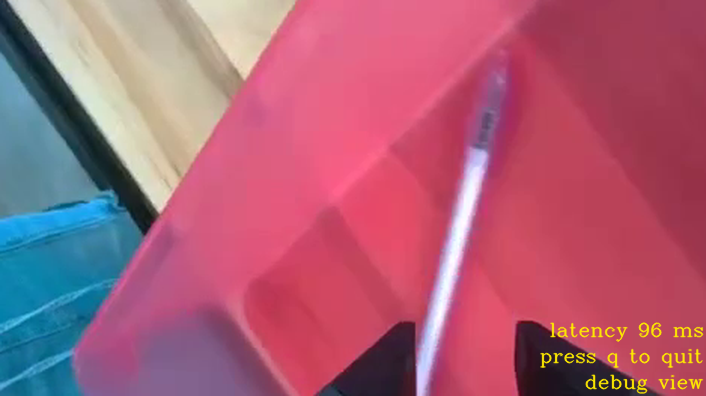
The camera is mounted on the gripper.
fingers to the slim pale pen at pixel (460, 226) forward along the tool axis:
0.05m
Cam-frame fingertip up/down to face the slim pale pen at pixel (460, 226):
up
